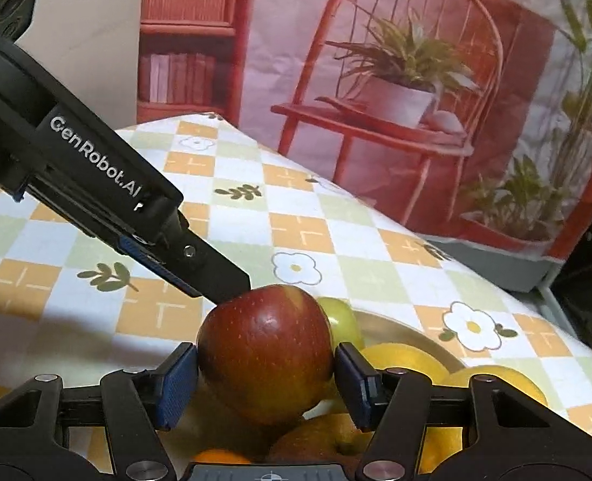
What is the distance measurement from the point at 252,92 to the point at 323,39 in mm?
176

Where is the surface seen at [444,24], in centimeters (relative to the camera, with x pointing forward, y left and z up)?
(68.6, -30.4, 43.3)

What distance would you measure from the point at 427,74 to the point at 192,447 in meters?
0.796

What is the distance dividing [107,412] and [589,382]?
0.383 m

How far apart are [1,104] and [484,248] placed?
1117 millimetres

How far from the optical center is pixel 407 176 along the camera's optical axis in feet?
2.915

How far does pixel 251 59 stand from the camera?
71.6cm

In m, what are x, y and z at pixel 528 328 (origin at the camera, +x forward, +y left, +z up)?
(0.326, -0.220, -0.079)

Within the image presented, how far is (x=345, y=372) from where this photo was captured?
0.409ft

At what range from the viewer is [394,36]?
70.4cm

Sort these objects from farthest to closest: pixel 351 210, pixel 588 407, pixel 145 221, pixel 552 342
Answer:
1. pixel 351 210
2. pixel 552 342
3. pixel 588 407
4. pixel 145 221

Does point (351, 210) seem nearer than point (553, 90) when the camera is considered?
Yes

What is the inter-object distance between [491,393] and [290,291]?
75mm

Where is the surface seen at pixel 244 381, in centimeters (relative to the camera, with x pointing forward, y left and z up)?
(12.0, 1.6, -4.4)

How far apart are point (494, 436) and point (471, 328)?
10.72 inches

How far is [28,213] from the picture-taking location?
310mm

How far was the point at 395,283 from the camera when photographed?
338mm

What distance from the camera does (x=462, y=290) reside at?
350 mm

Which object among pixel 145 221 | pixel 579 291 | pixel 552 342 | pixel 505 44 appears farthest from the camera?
pixel 579 291

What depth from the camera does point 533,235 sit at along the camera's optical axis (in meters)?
1.003

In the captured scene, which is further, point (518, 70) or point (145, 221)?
point (518, 70)

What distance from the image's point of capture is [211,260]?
0.156 meters

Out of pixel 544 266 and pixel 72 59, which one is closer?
pixel 72 59
